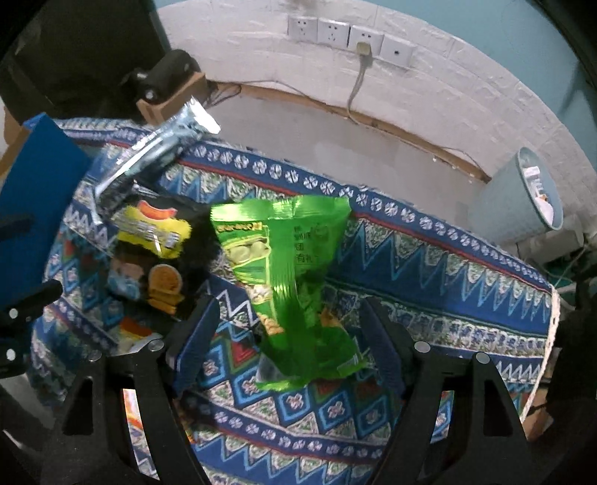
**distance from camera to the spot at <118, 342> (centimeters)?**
15.4 centimeters

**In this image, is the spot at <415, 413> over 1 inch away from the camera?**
yep

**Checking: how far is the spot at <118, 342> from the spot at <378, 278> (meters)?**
0.232 meters

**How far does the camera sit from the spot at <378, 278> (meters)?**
0.159 meters

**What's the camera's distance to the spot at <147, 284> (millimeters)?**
140 millimeters

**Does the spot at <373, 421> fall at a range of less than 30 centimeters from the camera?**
yep

